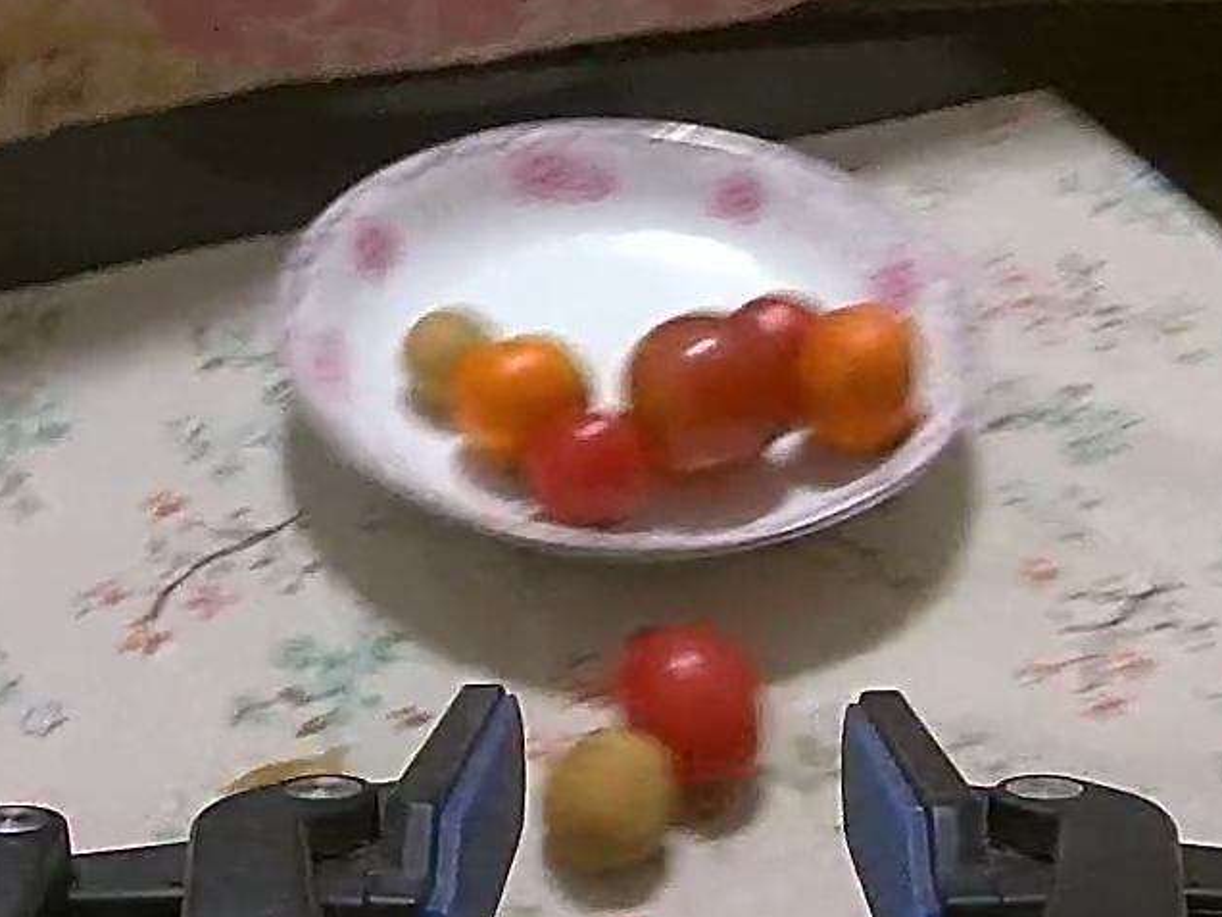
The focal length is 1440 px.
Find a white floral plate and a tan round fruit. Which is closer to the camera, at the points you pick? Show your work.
White floral plate: at (583, 233), depth ≈ 41.3 cm
Tan round fruit: at (615, 779), depth ≈ 25.7 cm
Comparison: 25.7 < 41.3
Answer: tan round fruit
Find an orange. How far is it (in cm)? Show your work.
Pixel: (519, 389)
Edges: (457, 431), (569, 352)
Apparent size = √((569 - 457)² + (431 - 352)²) = 137 px
True size ≈ 3.2 cm
Distance from the camera = focal length · true size / apparent size = 1440 · 3.2 / 137 = 33.6 cm
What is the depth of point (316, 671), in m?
0.293
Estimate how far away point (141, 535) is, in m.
0.318
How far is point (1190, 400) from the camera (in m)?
0.395
